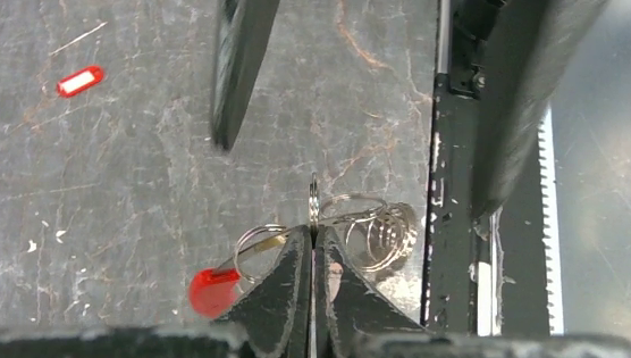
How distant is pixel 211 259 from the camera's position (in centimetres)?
44.0

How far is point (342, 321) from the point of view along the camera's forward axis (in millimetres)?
80

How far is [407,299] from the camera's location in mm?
439

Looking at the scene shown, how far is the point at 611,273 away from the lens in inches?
18.23

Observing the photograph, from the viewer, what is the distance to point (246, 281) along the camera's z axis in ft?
1.419

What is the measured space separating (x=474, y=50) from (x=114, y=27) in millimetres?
399

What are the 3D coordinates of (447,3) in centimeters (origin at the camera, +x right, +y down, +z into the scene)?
(16.0, -21.1, 58.8)

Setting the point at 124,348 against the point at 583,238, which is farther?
the point at 583,238

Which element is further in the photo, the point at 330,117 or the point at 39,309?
the point at 330,117

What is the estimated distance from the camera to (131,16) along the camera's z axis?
1.778 feet

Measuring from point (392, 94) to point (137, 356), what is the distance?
0.515 m

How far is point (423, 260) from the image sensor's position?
18.02 inches

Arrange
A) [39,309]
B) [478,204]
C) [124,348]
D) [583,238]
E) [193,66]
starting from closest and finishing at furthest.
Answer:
1. [124,348]
2. [478,204]
3. [39,309]
4. [583,238]
5. [193,66]

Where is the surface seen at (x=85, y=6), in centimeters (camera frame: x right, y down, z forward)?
(-25.6, -19.2, 54.2)

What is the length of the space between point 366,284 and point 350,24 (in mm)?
507

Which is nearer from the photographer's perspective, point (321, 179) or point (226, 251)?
point (226, 251)

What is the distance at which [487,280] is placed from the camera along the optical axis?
451mm

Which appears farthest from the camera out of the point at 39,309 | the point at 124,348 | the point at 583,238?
the point at 583,238

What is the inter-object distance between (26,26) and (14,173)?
0.573ft

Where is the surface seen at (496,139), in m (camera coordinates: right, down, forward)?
(0.045, -0.010, 0.120)

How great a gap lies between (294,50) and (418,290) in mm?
286

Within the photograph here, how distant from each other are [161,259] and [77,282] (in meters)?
0.072

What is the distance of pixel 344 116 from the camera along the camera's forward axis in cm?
51.2
